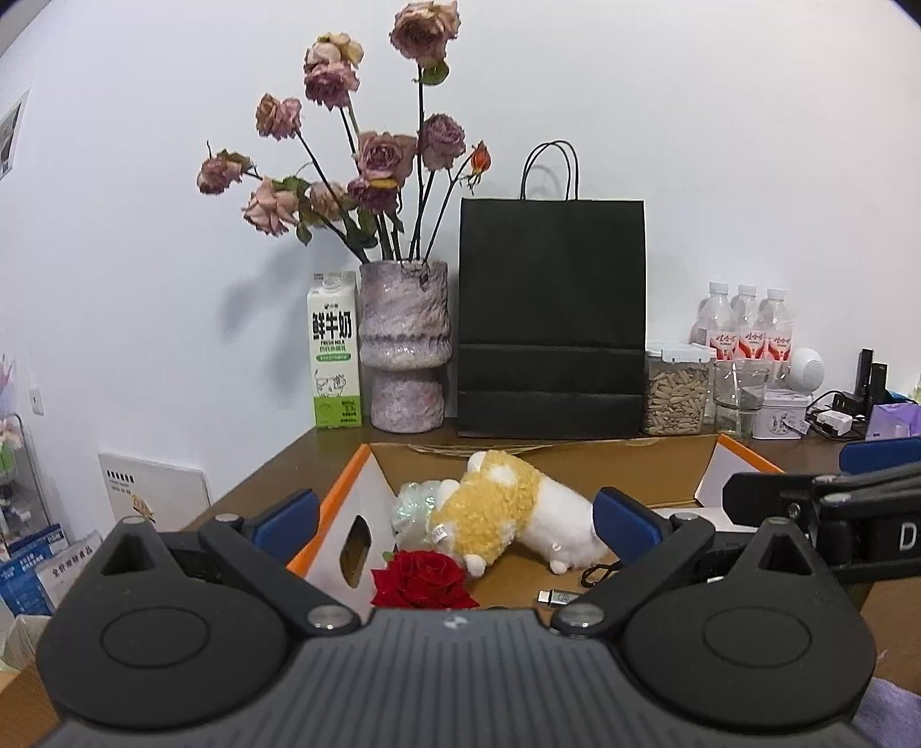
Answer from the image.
To reach the milk carton @ (331, 297), the cardboard box @ (673, 471) would have to move horizontally in the image, toward the left.
Moving the milk carton @ (331, 297) over to the black paper bag @ (551, 323) requires a horizontal shift in the frame to the right.
the depth move for the cardboard box @ (673, 471) to reach the milk carton @ (331, 297), relative to the camera, is farther
Vertical direction of the cardboard box @ (673, 471) from the black paper bag @ (551, 323) in the frame: down
Distance to the camera of the black paper bag @ (551, 323), compared with the cardboard box @ (673, 471): farther.
The way the cardboard box @ (673, 471) must go, vertically in the frame, to land at the milk carton @ (331, 297) is up.
